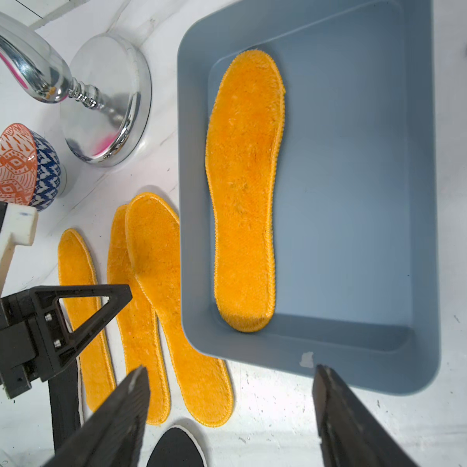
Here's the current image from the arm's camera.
How should I move, left or right, to get my gripper in line with the shallow blue-grey plastic storage box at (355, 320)?
Answer: right
What is the full left/right, up/down, forward/back move of the jaws toward the patterned bowl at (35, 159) (inches)?
Answer: 9.6 inches to the left, 0.8 inches up and 10.3 inches forward
In this wrist-cam shot, is the orange insole at (246, 123) on the left or the right side of the fingers?
Answer: right
At what distance from the camera does the orange insole at (246, 123) appear (inches)?
Answer: around 9.3 inches
How far away along the pointing direction is the shallow blue-grey plastic storage box from the gripper fingertips (inches)?
Answer: around 3.7 inches
